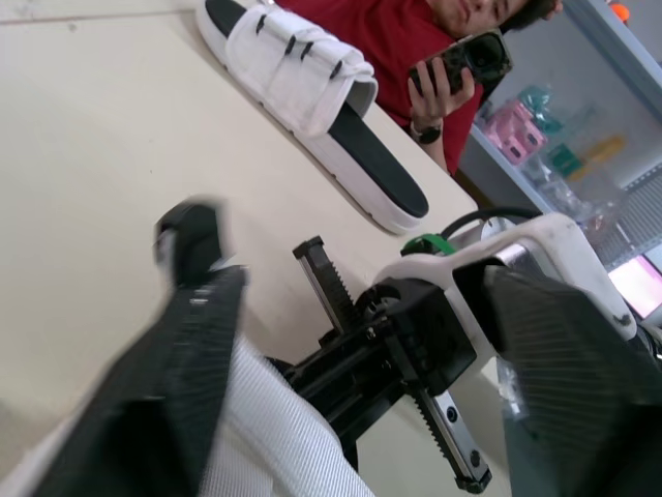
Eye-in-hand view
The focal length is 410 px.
The photo places pixel (x=123, y=357) at a depth of 68 mm.
Behind pixel (x=501, y=307), at a greater camera distance, sits pixel (x=32, y=391), by 21 mm.
The distance of pixel (x=501, y=307) from pixel (x=123, y=357) is about 81 mm.
